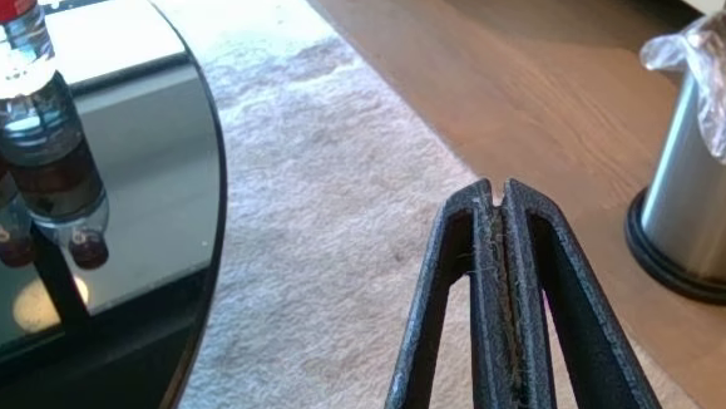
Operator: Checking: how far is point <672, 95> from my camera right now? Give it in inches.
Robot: About 53 inches
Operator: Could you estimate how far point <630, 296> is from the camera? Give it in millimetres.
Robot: About 1032 millimetres
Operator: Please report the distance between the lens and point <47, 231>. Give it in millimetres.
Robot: About 520 millimetres
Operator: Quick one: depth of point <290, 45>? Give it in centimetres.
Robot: About 145 centimetres
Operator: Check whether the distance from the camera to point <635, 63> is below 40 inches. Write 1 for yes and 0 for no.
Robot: 0
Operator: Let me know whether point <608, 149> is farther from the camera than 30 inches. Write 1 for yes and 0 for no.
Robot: 1
